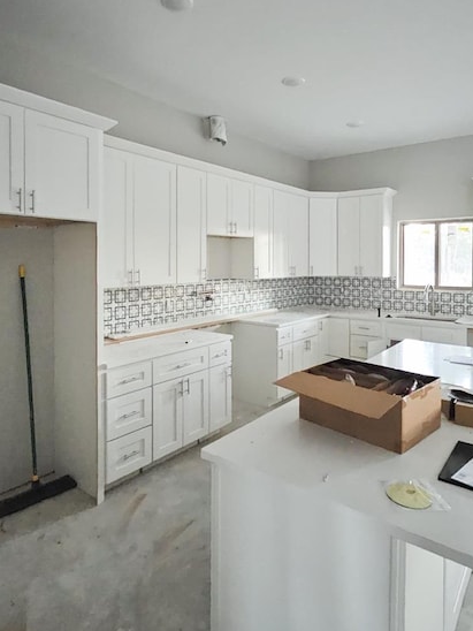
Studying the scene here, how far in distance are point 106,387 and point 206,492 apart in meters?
0.98

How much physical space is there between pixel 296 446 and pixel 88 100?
3.01 m

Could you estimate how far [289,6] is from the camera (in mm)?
2233

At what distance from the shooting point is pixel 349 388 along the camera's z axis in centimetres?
146

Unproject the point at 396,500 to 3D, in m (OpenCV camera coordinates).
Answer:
(0.42, 0.48, 1.13)

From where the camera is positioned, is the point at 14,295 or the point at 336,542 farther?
the point at 14,295

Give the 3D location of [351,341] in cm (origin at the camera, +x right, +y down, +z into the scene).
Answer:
(140, 29, 508)

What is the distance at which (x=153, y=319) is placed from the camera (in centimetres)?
381

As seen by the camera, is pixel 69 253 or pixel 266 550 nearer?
pixel 266 550

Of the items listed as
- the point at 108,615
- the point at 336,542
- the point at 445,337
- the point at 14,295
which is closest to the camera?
the point at 336,542

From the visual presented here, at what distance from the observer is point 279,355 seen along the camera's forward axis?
172 inches

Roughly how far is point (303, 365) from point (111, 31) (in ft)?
12.1

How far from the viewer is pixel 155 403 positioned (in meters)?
3.07

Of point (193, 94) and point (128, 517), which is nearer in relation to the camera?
point (128, 517)

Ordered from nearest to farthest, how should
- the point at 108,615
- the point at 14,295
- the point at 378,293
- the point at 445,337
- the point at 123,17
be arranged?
the point at 108,615 < the point at 123,17 < the point at 14,295 < the point at 445,337 < the point at 378,293

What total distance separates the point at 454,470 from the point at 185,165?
312 cm

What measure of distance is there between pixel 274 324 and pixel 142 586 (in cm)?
270

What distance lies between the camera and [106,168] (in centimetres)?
296

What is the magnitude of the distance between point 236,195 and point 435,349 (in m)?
2.38

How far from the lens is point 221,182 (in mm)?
3977

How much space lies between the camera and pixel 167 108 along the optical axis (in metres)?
3.76

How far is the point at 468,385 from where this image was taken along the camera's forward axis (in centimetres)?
213

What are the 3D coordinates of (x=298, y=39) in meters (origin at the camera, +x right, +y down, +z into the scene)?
(0.41, -1.82, 2.59)
